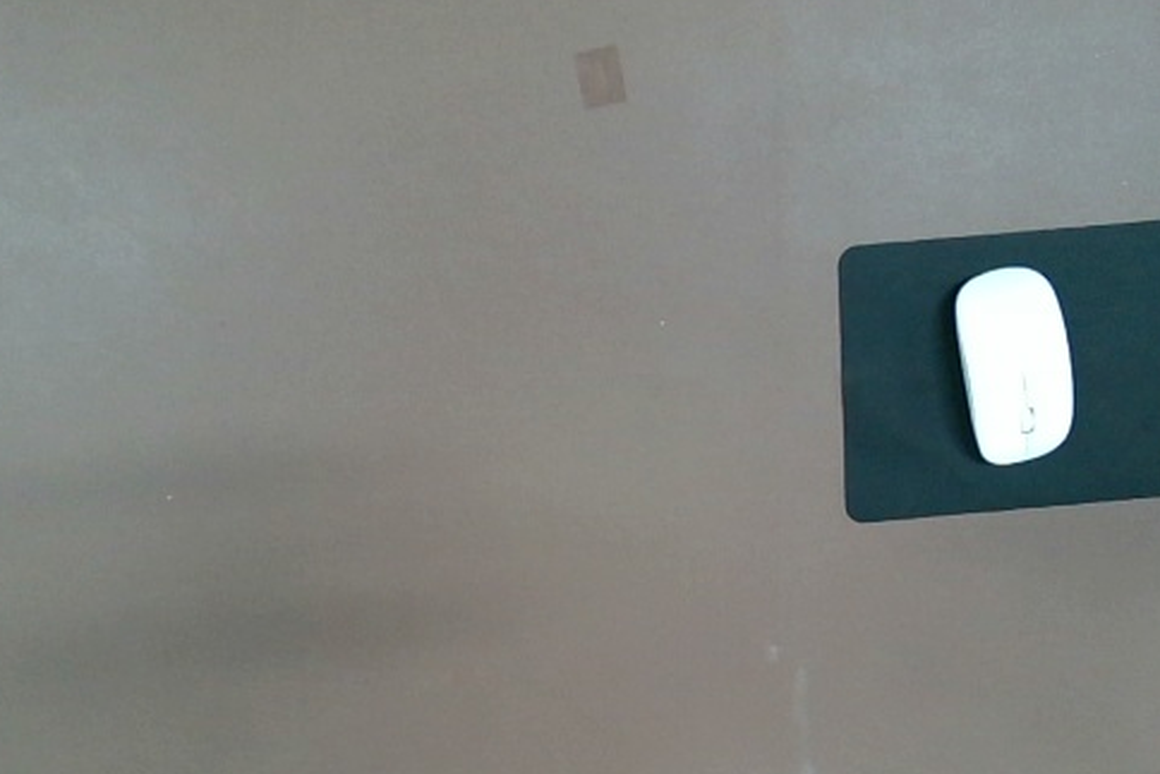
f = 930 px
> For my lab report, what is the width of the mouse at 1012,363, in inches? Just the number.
2.5
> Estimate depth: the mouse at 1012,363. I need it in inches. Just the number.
20.4
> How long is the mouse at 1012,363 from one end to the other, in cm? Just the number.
10.8
